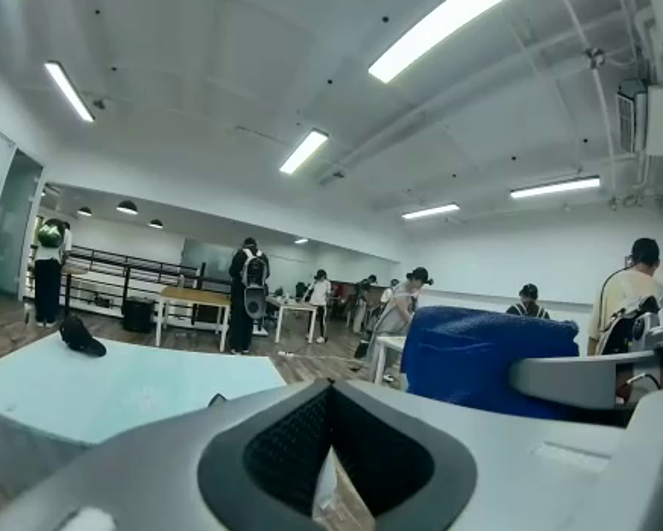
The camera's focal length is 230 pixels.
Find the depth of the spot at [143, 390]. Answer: 0.60 m.
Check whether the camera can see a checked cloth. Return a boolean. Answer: False
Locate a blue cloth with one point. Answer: [492, 364]
